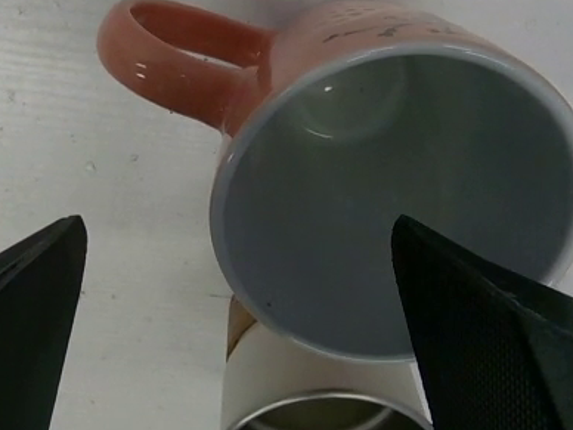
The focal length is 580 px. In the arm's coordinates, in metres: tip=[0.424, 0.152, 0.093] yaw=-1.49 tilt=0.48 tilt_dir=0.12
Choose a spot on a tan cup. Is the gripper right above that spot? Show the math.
Tan cup: at (307, 415)
Where the gripper would land: (233, 210)
Error right in the picture ~ 0.031 m
Error up in the picture ~ -0.131 m
Picture right, in the arm's axes = (cos(yaw), sin(yaw)) = (cos(-1.49), sin(-1.49)) = (0.081, -0.997)
Picture up, in the arm's axes = (-sin(yaw), cos(yaw)) = (0.997, 0.081)
Move = error right * picture right + error up * picture up = 0.031 * (0.081, -0.997) + (-0.131) * (0.997, 0.081) = (-0.128, -0.042) m
Goal = tip + move = (0.424, 0.152) + (-0.128, -0.042) = (0.296, 0.110) m
Length of the move = sqrt((-0.128)**2 + (-0.042)**2) = 0.135 m
Lined up (within 0.02 m)? 0.135 >= 0.02, so no
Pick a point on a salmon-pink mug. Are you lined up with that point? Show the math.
Salmon-pink mug: at (364, 115)
Where the gripper would land: (233, 210)
Error right in the picture ~ 0.047 m
Error up in the picture ~ -0.003 m
Picture right, in the arm's axes = (cos(yaw), sin(yaw)) = (cos(-1.49), sin(-1.49)) = (0.081, -0.997)
Picture up, in the arm's axes = (-sin(yaw), cos(yaw)) = (0.997, 0.081)
Move = error right * picture right + error up * picture up = 0.047 * (0.081, -0.997) + (-0.003) * (0.997, 0.081) = (0.001, -0.047) m
Goal = tip + move = (0.424, 0.152) + (0.001, -0.047) = (0.425, 0.105) m
Length of the move = sqrt(0.001**2 + (-0.047)**2) = 0.047 m
Lined up (within 0.02 m)? 0.047 >= 0.02, so no
